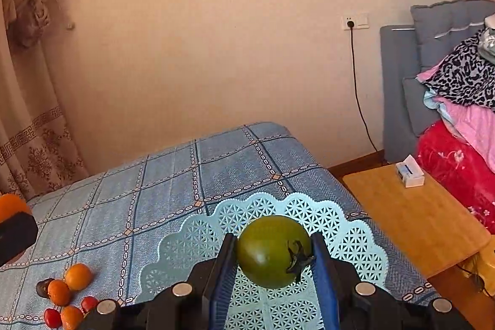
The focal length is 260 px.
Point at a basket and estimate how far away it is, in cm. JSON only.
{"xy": [271, 317], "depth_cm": 21.0}
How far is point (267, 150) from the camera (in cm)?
46.7
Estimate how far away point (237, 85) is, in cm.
116.4
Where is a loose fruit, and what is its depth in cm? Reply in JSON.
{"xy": [65, 293], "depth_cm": 23.6}
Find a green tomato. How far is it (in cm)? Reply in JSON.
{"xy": [274, 249], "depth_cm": 10.3}
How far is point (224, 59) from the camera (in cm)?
108.6
